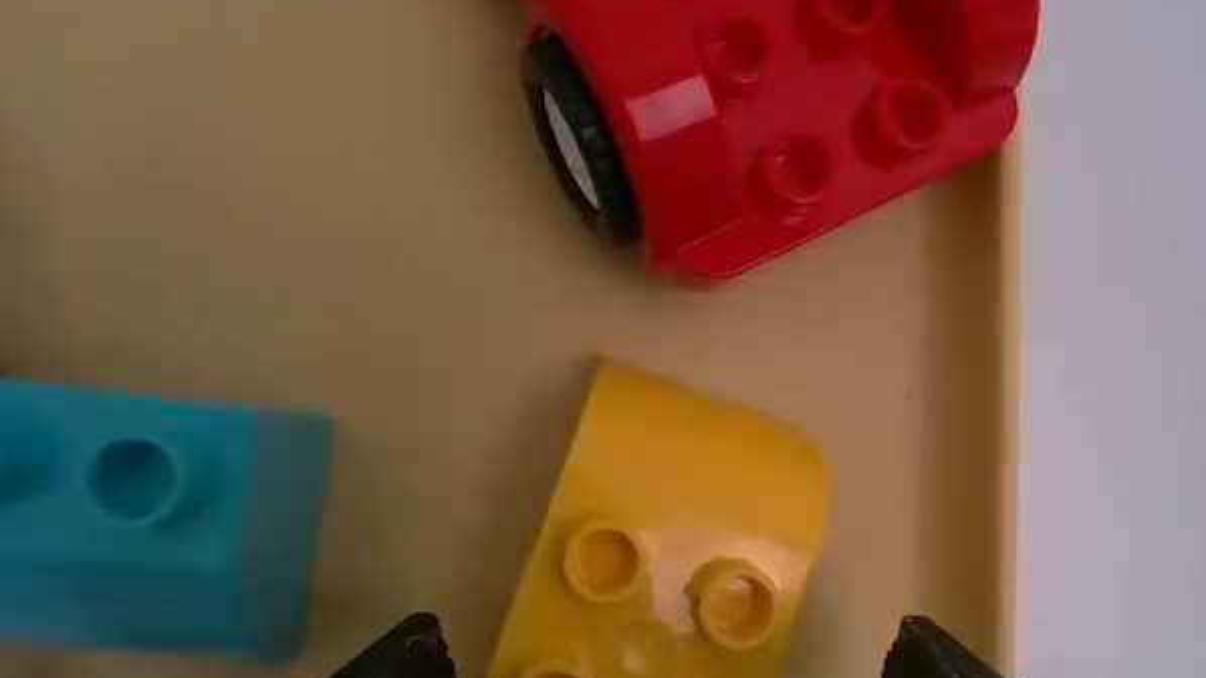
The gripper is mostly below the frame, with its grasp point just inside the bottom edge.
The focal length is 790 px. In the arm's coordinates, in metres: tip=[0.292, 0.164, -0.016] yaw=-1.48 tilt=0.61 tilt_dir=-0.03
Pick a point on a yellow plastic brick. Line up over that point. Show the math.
Yellow plastic brick: at (646, 642)
Where the gripper would land: (666, 660)
Error right in the image: about -0.003 m
Error up in the image: about 0.003 m
Image right, in the arm's axes = (cos(yaw), sin(yaw)) = (cos(-1.48), sin(-1.48)) = (0.091, -0.996)
Image up, in the arm's axes = (-sin(yaw), cos(yaw)) = (0.996, 0.091)
Move = error right * image right + error up * image up = -0.003 * (0.091, -0.996) + 0.003 * (0.996, 0.091) = (0.003, 0.003) m
Target = tip + move = (0.292, 0.164) + (0.003, 0.003) = (0.295, 0.167) m
Distance to move = sqrt(0.003^2 + 0.003^2) = 0.004 m
Already lined up (within 0.02 m)? 0.004 < 0.02, so yes
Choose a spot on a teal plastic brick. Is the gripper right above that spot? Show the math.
Teal plastic brick: at (170, 519)
Where the gripper would land: (666, 660)
Error right in the image: about -0.050 m
Error up in the image: about 0.018 m
Image right, in the arm's axes = (cos(yaw), sin(yaw)) = (cos(-1.48), sin(-1.48)) = (0.091, -0.996)
Image up, in the arm's axes = (-sin(yaw), cos(yaw)) = (0.996, 0.091)
Move = error right * image right + error up * image up = -0.050 * (0.091, -0.996) + 0.018 * (0.996, 0.091) = (0.013, 0.051) m
Target = tip + move = (0.292, 0.164) + (0.013, 0.051) = (0.305, 0.215) m
Distance to move = sqrt(0.013^2 + 0.051^2) = 0.053 m
Lined up (within 0.02 m)? 0.053 >= 0.02, so no
